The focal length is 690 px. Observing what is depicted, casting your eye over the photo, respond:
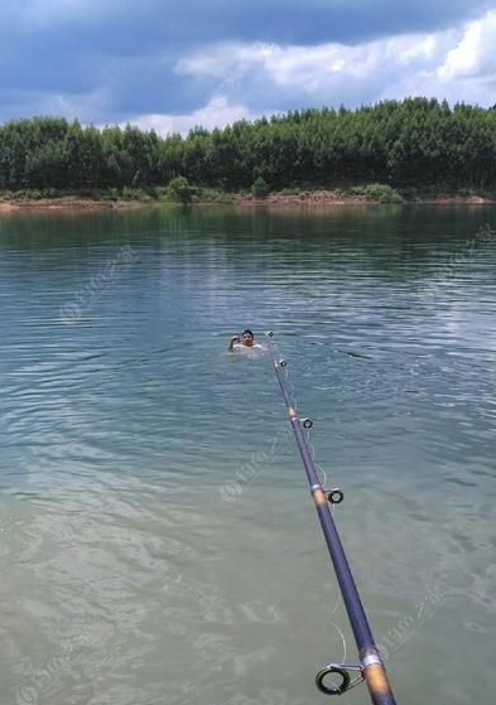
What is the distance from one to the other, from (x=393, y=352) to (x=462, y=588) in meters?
12.4

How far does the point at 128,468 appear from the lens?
1210cm

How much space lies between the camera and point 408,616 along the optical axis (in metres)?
7.92

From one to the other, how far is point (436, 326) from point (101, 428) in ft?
45.3

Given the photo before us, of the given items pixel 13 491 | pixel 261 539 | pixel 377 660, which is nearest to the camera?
pixel 377 660

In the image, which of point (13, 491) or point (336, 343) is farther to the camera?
point (336, 343)

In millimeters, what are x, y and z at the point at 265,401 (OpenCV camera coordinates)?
(410, 1136, 16010)

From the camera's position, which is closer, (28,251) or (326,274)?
(326,274)

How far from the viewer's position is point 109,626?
778 centimetres

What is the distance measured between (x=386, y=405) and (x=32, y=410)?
7907 millimetres

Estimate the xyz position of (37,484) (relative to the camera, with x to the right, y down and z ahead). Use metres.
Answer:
(-3.51, 2.21, 11.60)

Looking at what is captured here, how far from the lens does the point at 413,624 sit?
7767 mm

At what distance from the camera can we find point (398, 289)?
32.0 m

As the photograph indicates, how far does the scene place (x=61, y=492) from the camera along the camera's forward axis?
37.0ft

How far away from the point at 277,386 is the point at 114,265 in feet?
88.1

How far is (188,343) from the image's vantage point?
71.9 feet

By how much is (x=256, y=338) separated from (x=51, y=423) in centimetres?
944

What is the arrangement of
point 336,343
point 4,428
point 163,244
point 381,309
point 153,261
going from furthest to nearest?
point 163,244
point 153,261
point 381,309
point 336,343
point 4,428

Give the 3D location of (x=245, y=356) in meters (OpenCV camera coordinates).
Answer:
(-0.07, 0.11, 19.88)

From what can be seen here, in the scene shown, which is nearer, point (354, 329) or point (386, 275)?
point (354, 329)

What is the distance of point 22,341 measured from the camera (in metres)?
22.2

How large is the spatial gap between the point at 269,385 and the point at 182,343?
214 inches

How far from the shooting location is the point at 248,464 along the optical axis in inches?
482
